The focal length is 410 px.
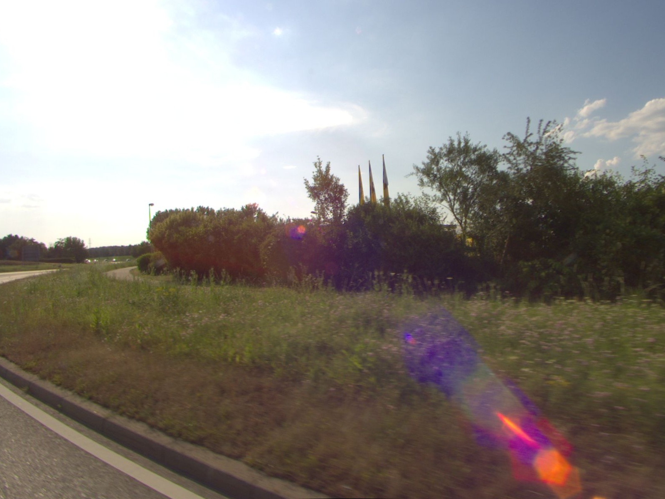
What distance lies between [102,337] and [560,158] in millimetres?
12018

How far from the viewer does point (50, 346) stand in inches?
251

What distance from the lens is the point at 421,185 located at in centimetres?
1571

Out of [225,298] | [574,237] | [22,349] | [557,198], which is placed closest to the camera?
[22,349]

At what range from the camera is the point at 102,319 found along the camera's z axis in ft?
25.5

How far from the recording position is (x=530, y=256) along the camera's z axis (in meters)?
13.4

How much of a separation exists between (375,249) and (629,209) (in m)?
7.30

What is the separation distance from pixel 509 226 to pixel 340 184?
7.58m

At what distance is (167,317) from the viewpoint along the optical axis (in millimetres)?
7873

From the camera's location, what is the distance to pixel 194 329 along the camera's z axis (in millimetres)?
6159

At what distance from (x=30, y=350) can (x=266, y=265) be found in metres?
10.7

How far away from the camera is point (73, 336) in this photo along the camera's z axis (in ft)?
22.8

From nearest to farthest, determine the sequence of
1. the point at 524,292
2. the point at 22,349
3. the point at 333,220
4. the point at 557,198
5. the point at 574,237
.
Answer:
the point at 22,349
the point at 557,198
the point at 524,292
the point at 574,237
the point at 333,220

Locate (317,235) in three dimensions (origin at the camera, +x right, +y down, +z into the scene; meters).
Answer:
(-0.57, -0.50, 16.13)

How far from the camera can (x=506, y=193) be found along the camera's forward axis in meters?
12.1

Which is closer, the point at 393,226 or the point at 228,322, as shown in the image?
the point at 228,322

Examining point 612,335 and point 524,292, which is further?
point 524,292

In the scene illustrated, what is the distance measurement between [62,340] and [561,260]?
12.0 meters

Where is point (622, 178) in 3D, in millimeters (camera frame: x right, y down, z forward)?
(9222, -2182, 12695)

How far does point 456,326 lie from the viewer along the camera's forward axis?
5.46 m

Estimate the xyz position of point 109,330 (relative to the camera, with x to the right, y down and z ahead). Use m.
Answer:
(-3.83, 1.34, 7.15)

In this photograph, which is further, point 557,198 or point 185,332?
point 557,198

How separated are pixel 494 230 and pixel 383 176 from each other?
72.0ft
